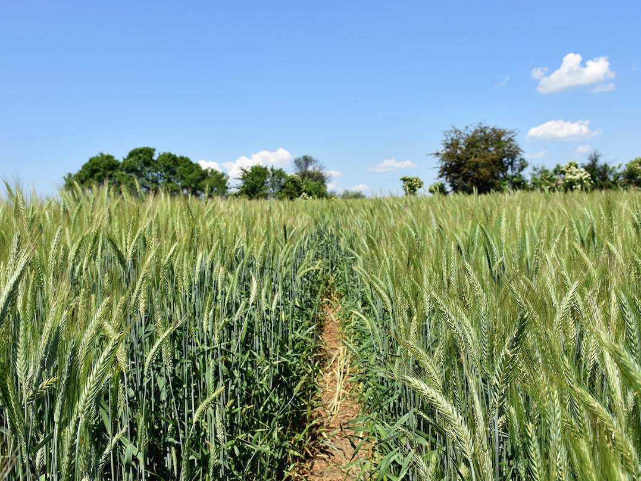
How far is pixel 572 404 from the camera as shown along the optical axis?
0.96 m

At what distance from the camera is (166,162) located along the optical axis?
45.1 m

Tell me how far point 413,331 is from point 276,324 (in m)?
1.47

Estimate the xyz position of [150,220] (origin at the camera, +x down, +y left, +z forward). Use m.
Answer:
(-0.09, 0.78, 2.06)

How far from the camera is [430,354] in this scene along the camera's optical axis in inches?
61.3

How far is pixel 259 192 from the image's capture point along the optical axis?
36628 millimetres

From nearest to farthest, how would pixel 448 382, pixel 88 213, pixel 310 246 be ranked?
pixel 448 382 < pixel 88 213 < pixel 310 246

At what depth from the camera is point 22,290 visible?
1.06 metres

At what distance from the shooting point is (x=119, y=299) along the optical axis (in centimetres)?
121

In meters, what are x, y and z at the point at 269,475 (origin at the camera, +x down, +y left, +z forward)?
(1.12, 0.24, 2.10)

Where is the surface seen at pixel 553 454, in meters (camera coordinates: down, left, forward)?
(0.33, -0.36, 0.68)

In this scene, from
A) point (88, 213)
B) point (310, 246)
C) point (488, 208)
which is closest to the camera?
point (88, 213)

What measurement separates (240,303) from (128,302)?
0.87 meters

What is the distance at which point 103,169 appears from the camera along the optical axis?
43277 millimetres

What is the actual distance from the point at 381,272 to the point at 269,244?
3.45 feet

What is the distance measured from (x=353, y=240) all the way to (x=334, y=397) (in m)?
1.90

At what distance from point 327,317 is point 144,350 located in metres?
3.58

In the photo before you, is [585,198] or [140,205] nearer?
[140,205]

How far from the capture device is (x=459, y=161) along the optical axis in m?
24.3

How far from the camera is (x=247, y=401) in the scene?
231 cm

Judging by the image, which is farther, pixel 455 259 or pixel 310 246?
pixel 310 246

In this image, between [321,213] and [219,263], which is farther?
[321,213]

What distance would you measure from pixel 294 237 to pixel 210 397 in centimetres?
245
